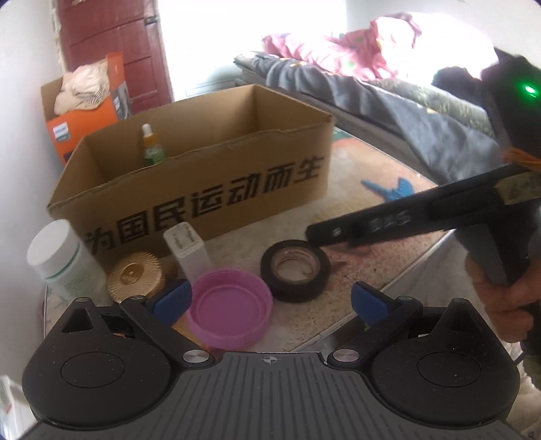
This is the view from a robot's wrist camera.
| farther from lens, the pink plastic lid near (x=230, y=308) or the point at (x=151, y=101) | point at (x=151, y=101) |
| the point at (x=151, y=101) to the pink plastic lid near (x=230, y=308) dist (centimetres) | 200.6 |
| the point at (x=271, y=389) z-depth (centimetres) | 4.9 |
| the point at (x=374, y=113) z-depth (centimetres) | 48.1 |
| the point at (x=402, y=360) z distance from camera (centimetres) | 5.4 |
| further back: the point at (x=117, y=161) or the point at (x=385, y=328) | point at (x=117, y=161) |
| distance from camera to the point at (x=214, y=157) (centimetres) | 21.2 |
